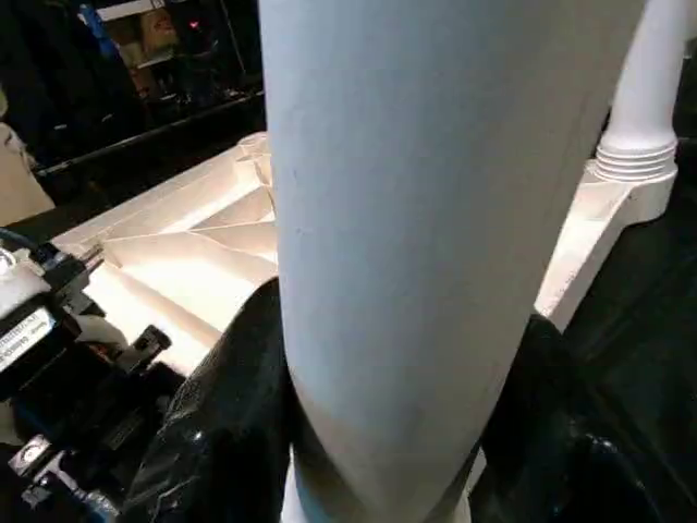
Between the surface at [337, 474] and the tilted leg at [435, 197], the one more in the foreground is the tilted leg at [435, 197].
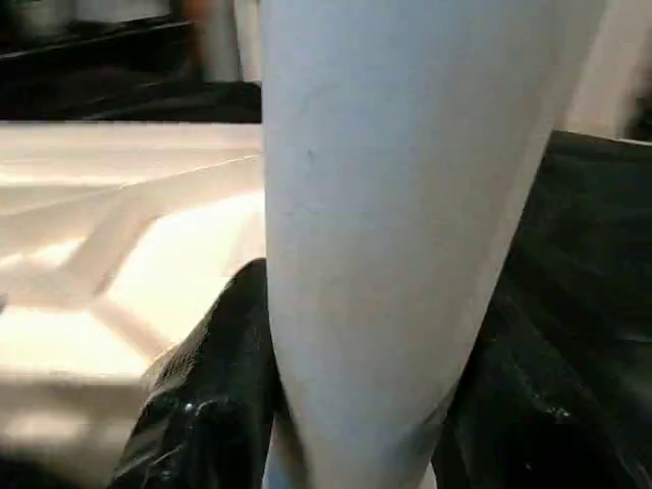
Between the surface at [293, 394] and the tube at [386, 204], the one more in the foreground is the tube at [386, 204].
